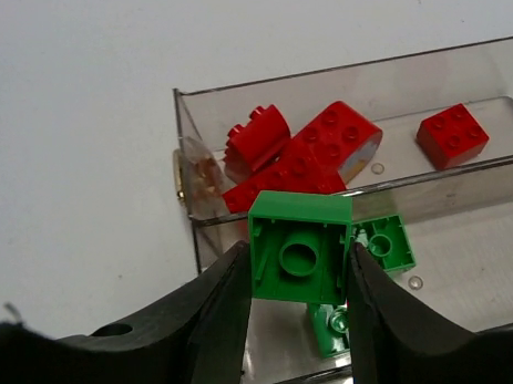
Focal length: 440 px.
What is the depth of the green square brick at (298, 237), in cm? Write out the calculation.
True span ≈ 3.5 cm
Endpoints: (294, 300), (302, 193)
Span in pixels = √((302 - 294)² + (300 - 193)²) = 107 px
Distance from the camera = focal length · true span / span in pixels = 440 · 3.5 / 107 = 14.4 cm
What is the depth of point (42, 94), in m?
0.309
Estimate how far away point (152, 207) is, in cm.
27.5
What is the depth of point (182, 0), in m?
0.348
